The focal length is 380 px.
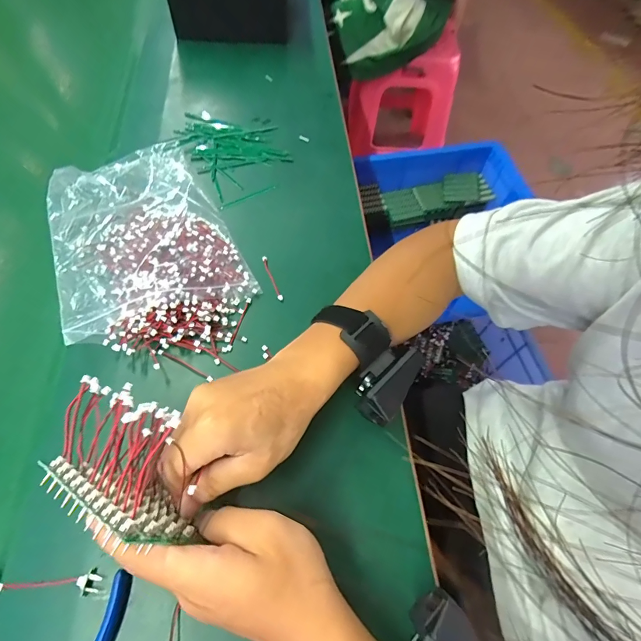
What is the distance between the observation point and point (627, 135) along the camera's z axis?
5.817 ft

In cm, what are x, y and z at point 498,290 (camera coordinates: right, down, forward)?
(15.2, -2.6, 32.3)

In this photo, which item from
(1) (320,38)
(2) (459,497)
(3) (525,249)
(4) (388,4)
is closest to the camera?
(3) (525,249)

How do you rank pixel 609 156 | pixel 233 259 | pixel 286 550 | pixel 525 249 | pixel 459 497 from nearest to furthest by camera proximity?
1. pixel 286 550
2. pixel 525 249
3. pixel 233 259
4. pixel 459 497
5. pixel 609 156

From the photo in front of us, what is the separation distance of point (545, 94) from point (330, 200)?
5.676 ft

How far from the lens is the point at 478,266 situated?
1.074 feet

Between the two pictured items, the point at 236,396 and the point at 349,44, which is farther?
the point at 349,44

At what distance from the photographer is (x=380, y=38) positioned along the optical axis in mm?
1018

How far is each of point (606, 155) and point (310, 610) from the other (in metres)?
2.385

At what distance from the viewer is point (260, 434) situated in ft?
0.775

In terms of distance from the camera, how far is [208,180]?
0.450 m

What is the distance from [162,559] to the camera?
0.199m

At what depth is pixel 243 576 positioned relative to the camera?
0.653ft

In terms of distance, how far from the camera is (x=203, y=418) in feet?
0.735

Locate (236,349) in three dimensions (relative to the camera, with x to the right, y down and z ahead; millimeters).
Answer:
(-78, 27, 350)

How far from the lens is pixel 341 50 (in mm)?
1062

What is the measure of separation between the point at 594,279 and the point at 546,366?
56.5 centimetres

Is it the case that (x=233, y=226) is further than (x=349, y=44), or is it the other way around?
(x=349, y=44)

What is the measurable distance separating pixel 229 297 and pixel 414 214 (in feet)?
2.102

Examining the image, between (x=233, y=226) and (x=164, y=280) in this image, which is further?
(x=233, y=226)

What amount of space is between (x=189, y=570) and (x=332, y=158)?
461 mm

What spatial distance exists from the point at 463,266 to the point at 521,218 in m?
0.058

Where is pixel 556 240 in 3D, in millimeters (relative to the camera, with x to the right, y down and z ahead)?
(176, -59, 280)
